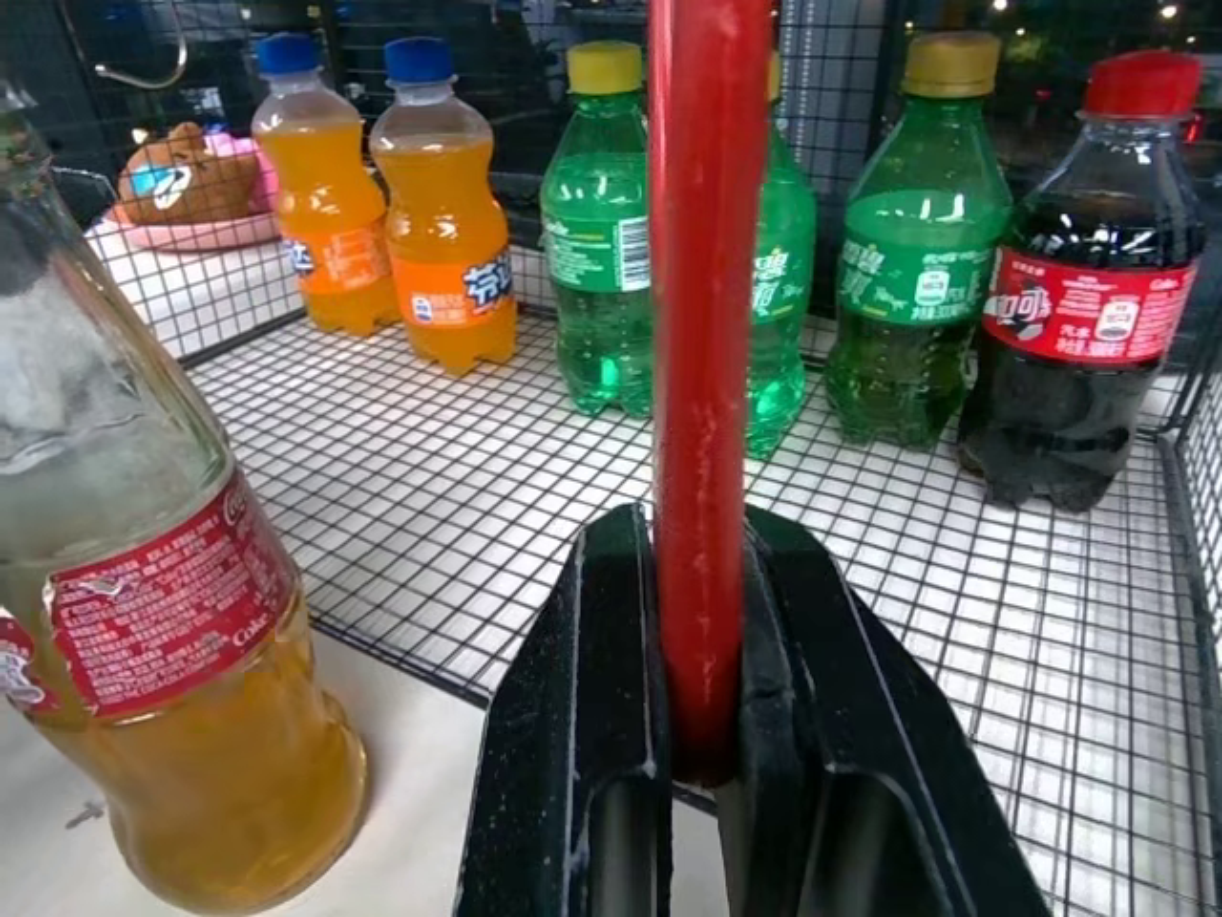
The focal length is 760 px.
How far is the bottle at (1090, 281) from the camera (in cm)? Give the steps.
True size ≈ 15.7 cm
Endpoints: (1024, 500), (1161, 52)
Size in pixels = sqrt((1161 - 1024)^2 + (500 - 52)^2) = 468 px
Depth = focal length * true size / size in pixels = 760 * 15.7 / 468 = 25.5 cm
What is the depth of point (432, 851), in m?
0.20
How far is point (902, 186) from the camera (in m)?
0.29
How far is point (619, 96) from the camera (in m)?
0.31
